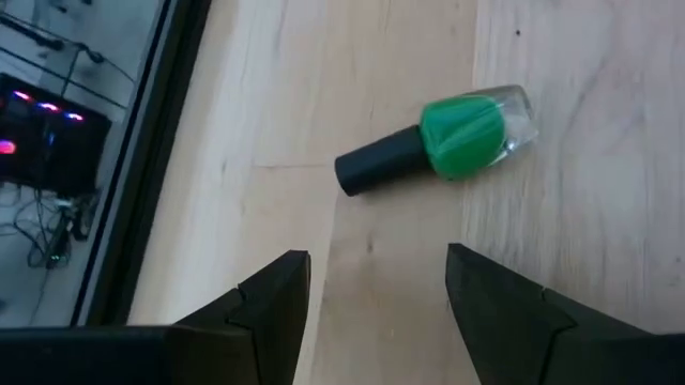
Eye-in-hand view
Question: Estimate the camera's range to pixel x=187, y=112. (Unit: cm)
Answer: 18.0

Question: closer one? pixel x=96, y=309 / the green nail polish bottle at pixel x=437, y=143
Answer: green nail polish bottle at pixel x=437, y=143

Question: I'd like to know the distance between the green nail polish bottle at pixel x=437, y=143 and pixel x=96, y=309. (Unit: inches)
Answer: 7.2

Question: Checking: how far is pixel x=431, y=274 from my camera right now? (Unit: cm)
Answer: 10.5

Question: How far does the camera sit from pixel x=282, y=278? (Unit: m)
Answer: 0.079

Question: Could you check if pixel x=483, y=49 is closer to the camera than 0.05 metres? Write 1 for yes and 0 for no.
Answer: 0

